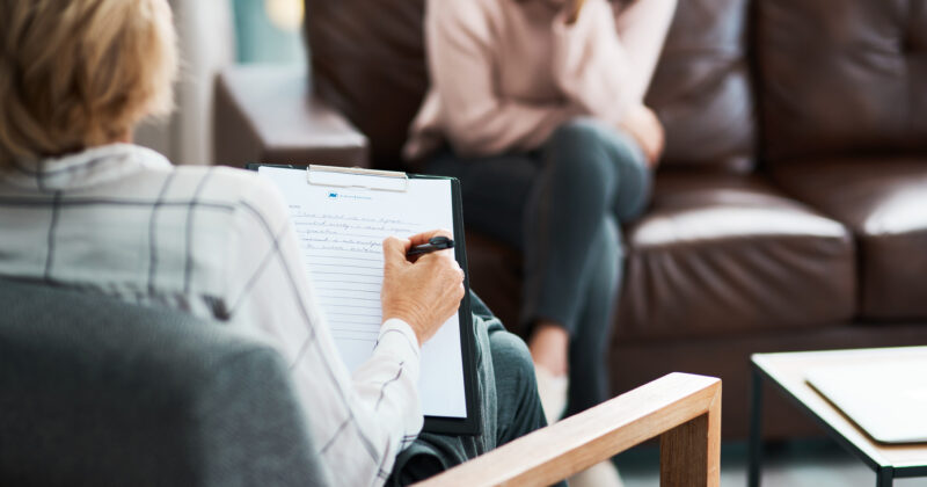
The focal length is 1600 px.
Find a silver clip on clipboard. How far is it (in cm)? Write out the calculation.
Pixel: (357, 177)
Opposite edges: (306, 174), (408, 182)
Span in the image = sqrt((408 - 306)**2 + (182 - 174)**2) = 102 px
True span ~ 10.4 cm
Depth = focal length * true span / span in the image = 1600 * 10.4 / 102 = 163.1 cm
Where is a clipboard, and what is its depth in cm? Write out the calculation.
Pixel: (459, 254)
Opposite edges: (362, 168), (480, 430)
Span in the image = sqrt((480 - 362)**2 + (430 - 168)**2) = 287 px
True span ~ 29.2 cm
Depth = focal length * true span / span in the image = 1600 * 29.2 / 287 = 162.8 cm
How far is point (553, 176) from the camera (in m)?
2.344
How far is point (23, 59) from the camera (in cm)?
134.6
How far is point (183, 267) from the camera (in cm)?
135.5
